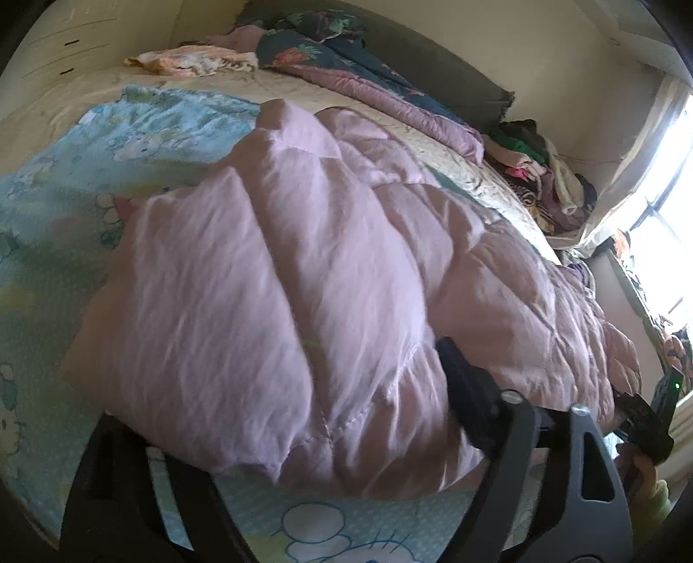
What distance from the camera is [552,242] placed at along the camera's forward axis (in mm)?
1432

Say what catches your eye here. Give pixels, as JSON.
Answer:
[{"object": "blue cartoon sheet", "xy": [78, 182]}]

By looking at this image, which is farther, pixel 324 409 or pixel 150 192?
pixel 150 192

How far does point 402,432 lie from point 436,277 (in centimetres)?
7.7

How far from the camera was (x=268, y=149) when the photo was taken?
7.7 cm

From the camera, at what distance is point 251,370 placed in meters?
0.05

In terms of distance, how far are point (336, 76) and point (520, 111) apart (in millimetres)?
1804

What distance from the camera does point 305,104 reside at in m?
0.60

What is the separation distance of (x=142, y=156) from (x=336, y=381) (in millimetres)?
320

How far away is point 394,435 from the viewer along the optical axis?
64mm

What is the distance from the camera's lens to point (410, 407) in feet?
0.22

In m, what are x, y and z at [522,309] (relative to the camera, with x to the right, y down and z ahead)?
(0.091, 0.018, 0.115)

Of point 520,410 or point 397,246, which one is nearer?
point 520,410

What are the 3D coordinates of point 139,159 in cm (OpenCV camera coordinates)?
(-23.0, -12.9, 20.9)

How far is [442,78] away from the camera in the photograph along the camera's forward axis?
55.89 inches

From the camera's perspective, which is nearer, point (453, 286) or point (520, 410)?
point (520, 410)

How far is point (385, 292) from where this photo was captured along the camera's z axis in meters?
0.07

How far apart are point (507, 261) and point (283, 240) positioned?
0.13 m
